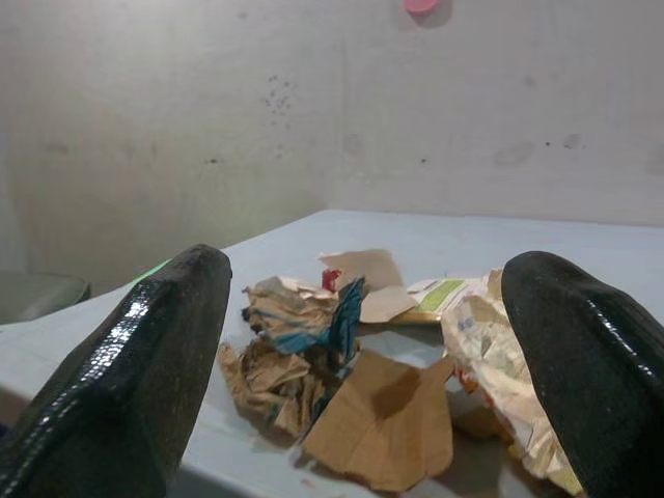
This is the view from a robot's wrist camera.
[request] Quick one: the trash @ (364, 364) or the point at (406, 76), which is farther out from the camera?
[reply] The point at (406, 76) lies farther out.
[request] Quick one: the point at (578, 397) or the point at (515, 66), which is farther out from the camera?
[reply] The point at (515, 66) lies farther out.
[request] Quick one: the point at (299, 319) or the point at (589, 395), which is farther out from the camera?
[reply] The point at (299, 319) lies farther out.
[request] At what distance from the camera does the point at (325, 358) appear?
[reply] 30.1cm or so.
